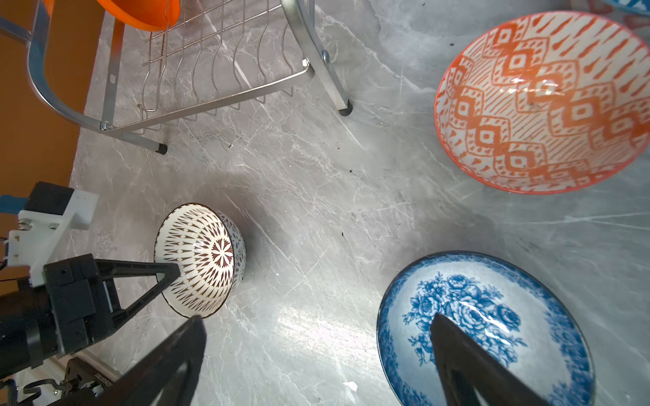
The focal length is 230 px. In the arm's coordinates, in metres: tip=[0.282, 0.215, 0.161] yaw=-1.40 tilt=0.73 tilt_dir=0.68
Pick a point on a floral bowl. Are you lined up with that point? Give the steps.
Floral bowl: at (468, 308)
Where the gripper would land if it went straight down: (374, 272)
Offset right in the picture ≈ 0.076 m
Offset up in the picture ≈ -0.021 m
Picture right, in the arm's axes = (cos(yaw), sin(yaw)) = (cos(-1.40), sin(-1.40)) = (0.170, -0.985)
Picture up, in the arm's axes = (-sin(yaw), cos(yaw)) = (0.985, 0.170)
Move = offset right * picture right + offset up * picture up = 0.076 * (0.170, -0.985) + (-0.021) * (0.985, 0.170) = (-0.008, -0.078) m
Goal = tip + move = (0.282, 0.215) + (-0.008, -0.078) = (0.274, 0.137) m
Length of the move = sqrt((-0.008)^2 + (-0.078)^2) = 0.078 m
Lined up (within 0.02 m)? 0.078 >= 0.02, so no
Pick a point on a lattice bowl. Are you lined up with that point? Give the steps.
Lattice bowl: at (202, 257)
Where the gripper would land if it went straight down: (374, 272)
Offset right in the picture ≈ -0.208 m
Offset up in the picture ≈ 0.008 m
Picture right, in the arm's axes = (cos(yaw), sin(yaw)) = (cos(-1.40), sin(-1.40)) = (0.170, -0.985)
Picture up, in the arm's axes = (-sin(yaw), cos(yaw)) = (0.985, 0.170)
Move = offset right * picture right + offset up * picture up = -0.208 * (0.170, -0.985) + 0.008 * (0.985, 0.170) = (-0.027, 0.206) m
Goal = tip + move = (0.282, 0.215) + (-0.027, 0.206) = (0.255, 0.421) m
Length of the move = sqrt((-0.027)^2 + 0.206^2) = 0.208 m
Lined up (within 0.02 m)? 0.208 >= 0.02, so no
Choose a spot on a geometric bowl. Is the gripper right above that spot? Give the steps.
Geometric bowl: at (542, 102)
Where the gripper would land if it went straight down: (374, 272)
Offset right in the picture ≈ 0.139 m
Offset up in the picture ≈ 0.131 m
Picture right, in the arm's axes = (cos(yaw), sin(yaw)) = (cos(-1.40), sin(-1.40)) = (0.170, -0.985)
Picture up, in the arm's axes = (-sin(yaw), cos(yaw)) = (0.985, 0.170)
Move = offset right * picture right + offset up * picture up = 0.139 * (0.170, -0.985) + 0.131 * (0.985, 0.170) = (0.153, -0.115) m
Goal = tip + move = (0.282, 0.215) + (0.153, -0.115) = (0.435, 0.100) m
Length of the move = sqrt(0.153^2 + (-0.115)^2) = 0.191 m
Lined up (within 0.02 m)? 0.191 >= 0.02, so no
